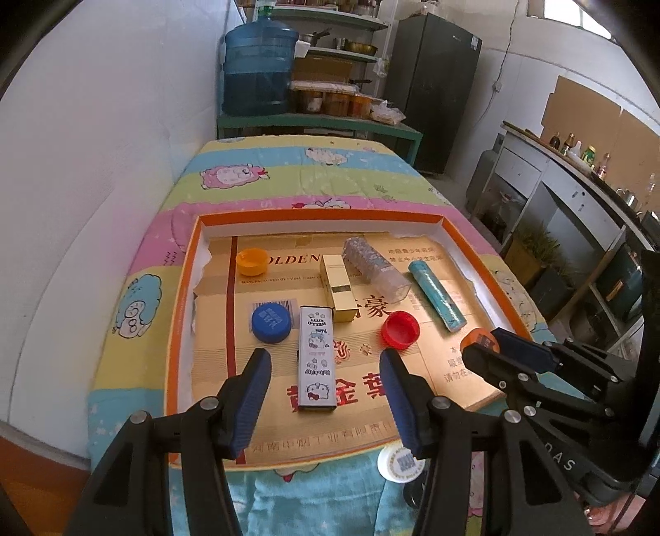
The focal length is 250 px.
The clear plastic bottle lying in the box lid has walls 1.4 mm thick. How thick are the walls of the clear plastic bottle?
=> The bottle's walls are 1.4 mm thick.
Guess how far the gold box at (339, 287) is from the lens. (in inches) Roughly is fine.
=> About 8 in from the camera.
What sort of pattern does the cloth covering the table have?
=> It has wide pastel stripes decorated with cartoon sheep.
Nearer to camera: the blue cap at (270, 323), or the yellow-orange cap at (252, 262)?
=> The blue cap is in front.
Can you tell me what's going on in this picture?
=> Black gripper jaws reach toward a shallow box lid holding bottle caps, small boxes and a clear plastic bottle, set on a cloth-covered table in a kitchen-like room.
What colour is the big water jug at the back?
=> The big water jug is blue.
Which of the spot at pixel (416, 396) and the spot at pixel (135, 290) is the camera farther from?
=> The spot at pixel (135, 290).
